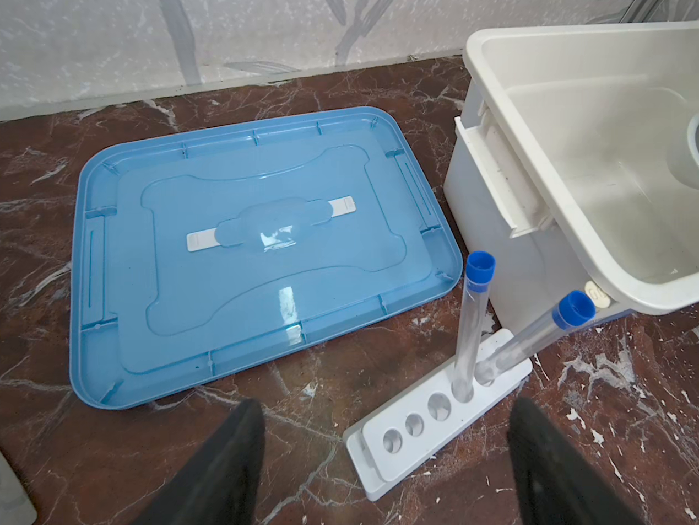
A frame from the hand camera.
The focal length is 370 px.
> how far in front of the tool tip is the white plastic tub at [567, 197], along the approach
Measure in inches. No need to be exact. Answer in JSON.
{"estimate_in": 6}
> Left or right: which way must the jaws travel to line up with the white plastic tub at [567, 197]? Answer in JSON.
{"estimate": "right"}
